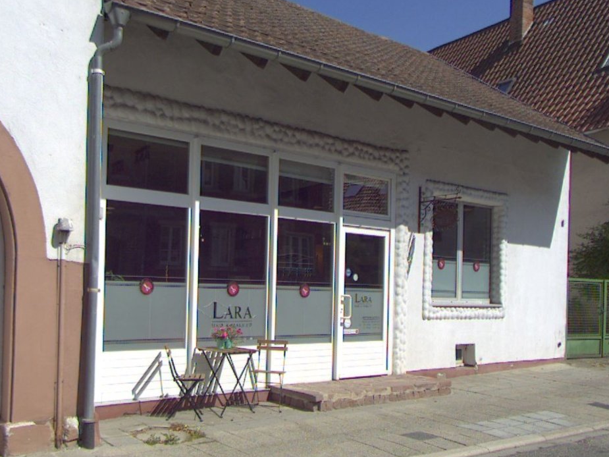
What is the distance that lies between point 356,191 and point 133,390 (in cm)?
1077

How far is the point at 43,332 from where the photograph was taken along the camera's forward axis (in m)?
5.36

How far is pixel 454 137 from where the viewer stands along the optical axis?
11474mm

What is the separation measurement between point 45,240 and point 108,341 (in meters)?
1.85

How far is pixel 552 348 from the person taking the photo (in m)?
13.6

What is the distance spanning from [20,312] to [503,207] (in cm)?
938

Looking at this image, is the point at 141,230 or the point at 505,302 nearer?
the point at 505,302

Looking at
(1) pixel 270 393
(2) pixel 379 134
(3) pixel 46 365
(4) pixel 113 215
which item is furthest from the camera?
(4) pixel 113 215

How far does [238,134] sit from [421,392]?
13.9 feet

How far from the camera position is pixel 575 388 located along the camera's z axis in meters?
9.93

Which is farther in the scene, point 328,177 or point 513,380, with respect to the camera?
point 513,380

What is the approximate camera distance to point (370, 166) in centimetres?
992

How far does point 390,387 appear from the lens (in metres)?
8.72

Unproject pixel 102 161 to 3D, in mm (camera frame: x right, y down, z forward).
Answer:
(-2240, -724, 7007)

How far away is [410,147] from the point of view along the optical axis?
418 inches

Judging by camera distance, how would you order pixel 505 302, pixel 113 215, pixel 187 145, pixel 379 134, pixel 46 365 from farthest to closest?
pixel 113 215
pixel 505 302
pixel 379 134
pixel 187 145
pixel 46 365

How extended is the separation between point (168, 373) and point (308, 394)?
5.63ft

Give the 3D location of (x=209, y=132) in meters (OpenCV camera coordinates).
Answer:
(-1.17, -1.11, 7.89)

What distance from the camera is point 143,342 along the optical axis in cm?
721

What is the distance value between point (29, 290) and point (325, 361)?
4.79m

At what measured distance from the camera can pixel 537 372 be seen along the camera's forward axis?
37.6 ft

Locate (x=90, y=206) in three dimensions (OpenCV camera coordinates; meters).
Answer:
(-1.93, -0.20, 5.66)
